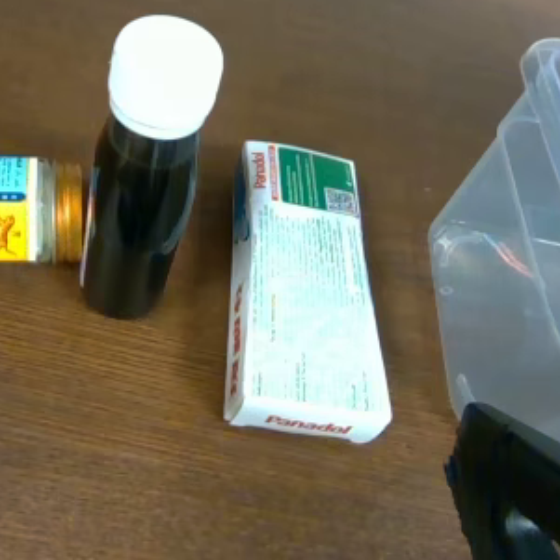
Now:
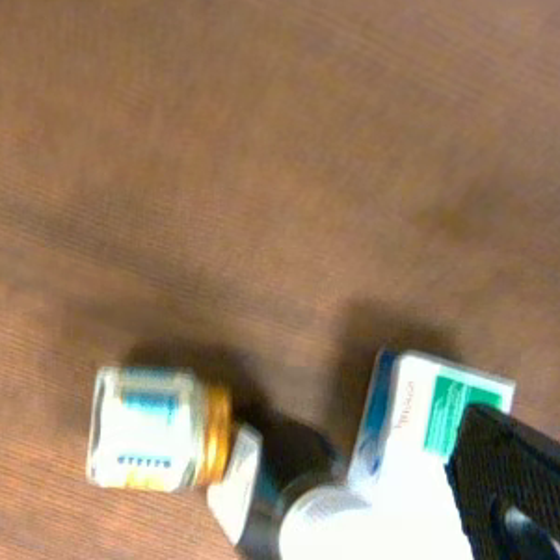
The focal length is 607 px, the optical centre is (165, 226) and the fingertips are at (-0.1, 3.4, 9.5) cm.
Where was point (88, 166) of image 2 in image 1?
out of view
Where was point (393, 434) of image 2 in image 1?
[254, 193]
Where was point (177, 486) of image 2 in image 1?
[37, 260]
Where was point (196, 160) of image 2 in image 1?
[43, 65]
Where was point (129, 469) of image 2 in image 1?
out of view
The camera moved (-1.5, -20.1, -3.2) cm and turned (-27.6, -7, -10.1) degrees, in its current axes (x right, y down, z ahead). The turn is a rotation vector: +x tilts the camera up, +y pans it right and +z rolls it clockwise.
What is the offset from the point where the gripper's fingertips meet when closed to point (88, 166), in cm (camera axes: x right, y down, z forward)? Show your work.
In image 1: out of view, so can't triangulate
Estimated depth ~ 27.0 cm
Right of the camera = (x - centre x) * depth / focal length = (88 - 165) * 27.0 / 607 = -3.4 cm
Down from the camera = (y - centre y) * depth / focal length = (166 - 226) * 27.0 / 607 = -2.7 cm
Offset = (right, down, depth) - fingertips = (-3.4, -2.7, 27.0) - (-0.1, 3.4, 9.5) = (-3.3, -6.1, 17.5) cm
If I closed now, would that point be between the fingertips? no
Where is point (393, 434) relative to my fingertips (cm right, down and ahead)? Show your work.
In image 1: (254, 193)
Lens distortion: small
Without the rotation = (254, 193) rotated by (27.6, 7, 10.1) degrees = (388, -111)
Shift in y = -111 - 434 = -545 px
Pixels from centre = -111 - 226 = -337 px
Depth = (focal length * move down - pixels from centre * move ahead) / shift = (607 * (-20.1) - (-337) * (-3.2)) / (-545) = (-12200.7 - 1078.4) / (-545) = -13279.1 / (-545) = 24.4 cm
Right of the camera = (x - centre x) * depth / focal length = (393 - 165) * 24.4 / 607 = 9.2 cm
Down from the camera = (y - centre y) * depth / focal length = (434 - 226) * 24.4 / 607 = 8.4 cm
Offset = (right, down, depth) - fingertips = (9.2, 8.4, 24.4) - (-0.1, 3.4, 9.5) = (9.3, 5.0, 14.9) cm
If I closed now, would that point be between the fingertips? no
